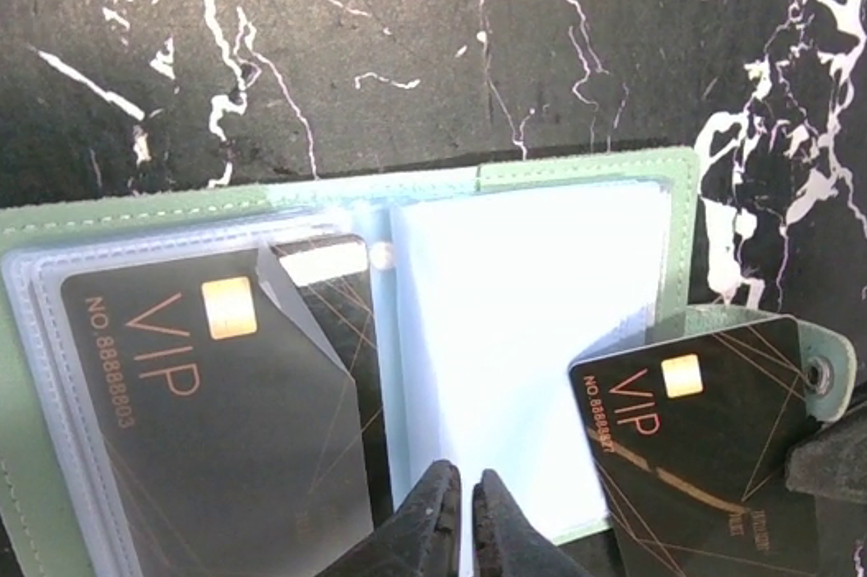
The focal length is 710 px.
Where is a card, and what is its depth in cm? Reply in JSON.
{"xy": [693, 410], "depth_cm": 17.7}
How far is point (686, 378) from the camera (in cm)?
17.4
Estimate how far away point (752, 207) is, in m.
0.19
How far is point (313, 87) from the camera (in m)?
0.14
